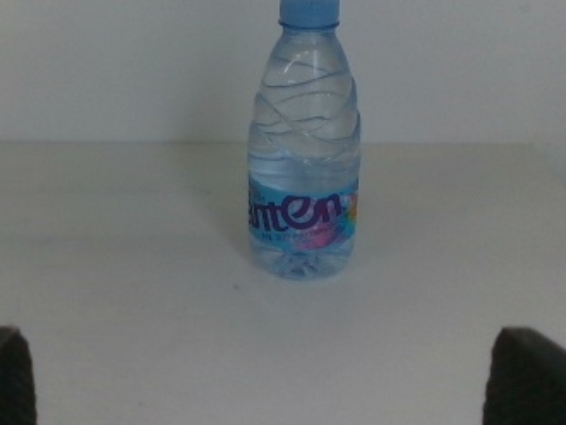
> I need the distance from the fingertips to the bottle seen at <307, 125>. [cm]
About 31.2cm.
